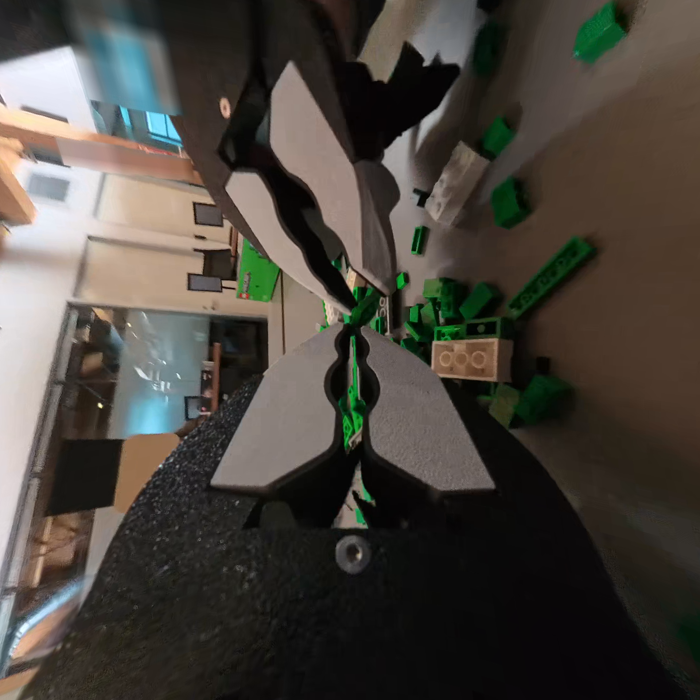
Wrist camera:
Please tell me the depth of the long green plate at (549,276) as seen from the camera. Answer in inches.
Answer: 4.1 inches
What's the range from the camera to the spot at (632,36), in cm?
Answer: 8.8 centimeters
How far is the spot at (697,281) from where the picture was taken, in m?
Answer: 0.073 meters
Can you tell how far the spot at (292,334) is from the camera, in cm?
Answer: 47.1 centimeters
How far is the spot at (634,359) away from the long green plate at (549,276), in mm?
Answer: 36 millimeters
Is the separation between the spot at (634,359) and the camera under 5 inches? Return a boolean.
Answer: True
